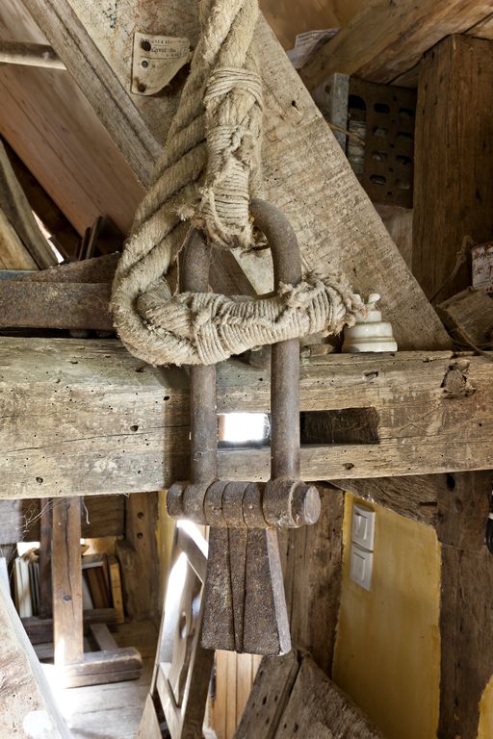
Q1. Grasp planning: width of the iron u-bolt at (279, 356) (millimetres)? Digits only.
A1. 117

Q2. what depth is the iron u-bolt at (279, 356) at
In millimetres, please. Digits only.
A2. 1212

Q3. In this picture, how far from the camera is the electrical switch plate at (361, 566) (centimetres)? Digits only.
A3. 226.8

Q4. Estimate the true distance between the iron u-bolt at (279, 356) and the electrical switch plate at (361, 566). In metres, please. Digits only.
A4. 1.151

